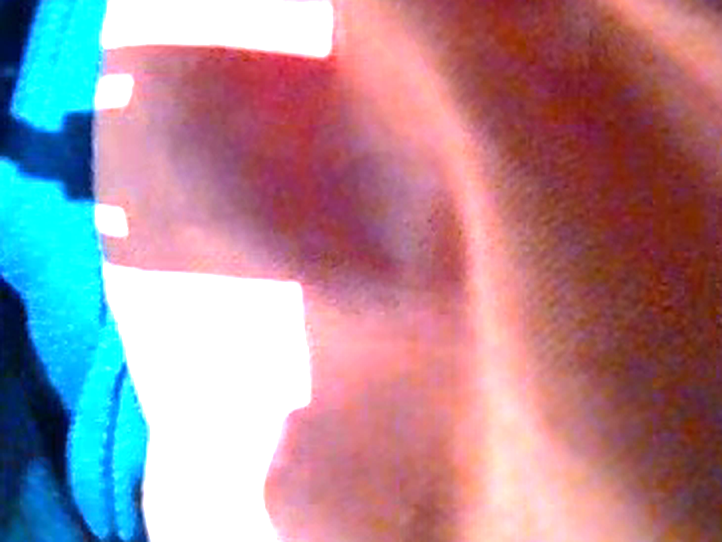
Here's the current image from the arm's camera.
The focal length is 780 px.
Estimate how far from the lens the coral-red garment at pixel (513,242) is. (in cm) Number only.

8.1

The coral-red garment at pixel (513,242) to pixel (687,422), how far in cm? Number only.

2.5

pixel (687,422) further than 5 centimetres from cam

Yes.

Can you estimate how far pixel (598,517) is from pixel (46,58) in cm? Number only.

8.0

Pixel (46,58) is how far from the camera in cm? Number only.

8.8

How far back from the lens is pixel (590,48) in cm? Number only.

8.3

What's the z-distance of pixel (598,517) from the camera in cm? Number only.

8.4

